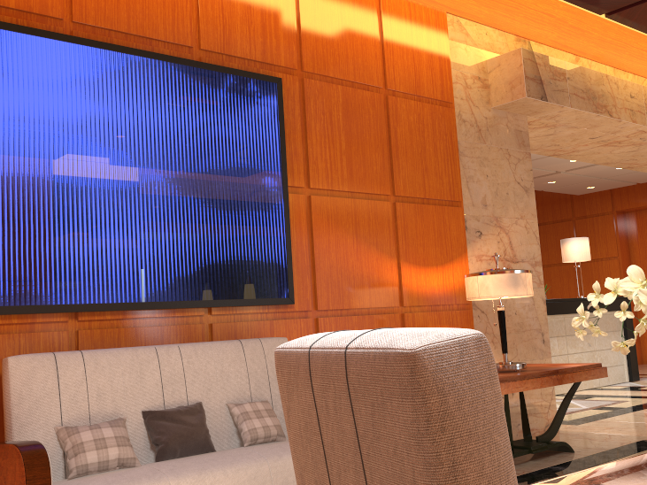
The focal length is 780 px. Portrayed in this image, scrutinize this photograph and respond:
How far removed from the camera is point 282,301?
4808 millimetres

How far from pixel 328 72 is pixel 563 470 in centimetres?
301

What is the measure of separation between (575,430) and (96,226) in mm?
4431

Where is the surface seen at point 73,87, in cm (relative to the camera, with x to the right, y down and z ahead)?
(-131, -81, 409)

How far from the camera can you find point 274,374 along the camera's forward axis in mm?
4403

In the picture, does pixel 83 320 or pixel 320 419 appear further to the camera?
pixel 83 320

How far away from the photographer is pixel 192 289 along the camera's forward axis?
441 centimetres

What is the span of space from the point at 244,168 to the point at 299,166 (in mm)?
481

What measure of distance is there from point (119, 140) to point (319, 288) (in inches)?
63.5

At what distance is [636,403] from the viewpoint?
322 inches

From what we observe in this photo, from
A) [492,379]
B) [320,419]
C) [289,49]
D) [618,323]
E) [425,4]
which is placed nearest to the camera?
[492,379]

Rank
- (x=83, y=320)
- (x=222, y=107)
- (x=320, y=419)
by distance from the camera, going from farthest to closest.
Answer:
(x=222, y=107) → (x=83, y=320) → (x=320, y=419)

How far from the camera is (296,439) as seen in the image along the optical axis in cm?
135

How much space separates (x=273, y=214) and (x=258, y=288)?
0.48 metres

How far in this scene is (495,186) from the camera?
6535mm

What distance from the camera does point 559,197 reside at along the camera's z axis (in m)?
14.6

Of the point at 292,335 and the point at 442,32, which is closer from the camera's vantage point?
the point at 292,335

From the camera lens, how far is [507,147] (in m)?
6.72

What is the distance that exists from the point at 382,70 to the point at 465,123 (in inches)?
39.3

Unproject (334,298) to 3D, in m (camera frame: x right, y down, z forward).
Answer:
(0.07, 0.37, 5.16)

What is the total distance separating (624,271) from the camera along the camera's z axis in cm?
1371

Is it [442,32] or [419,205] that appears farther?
[442,32]

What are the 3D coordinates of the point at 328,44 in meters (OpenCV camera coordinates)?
(0.04, -1.38, 5.41)
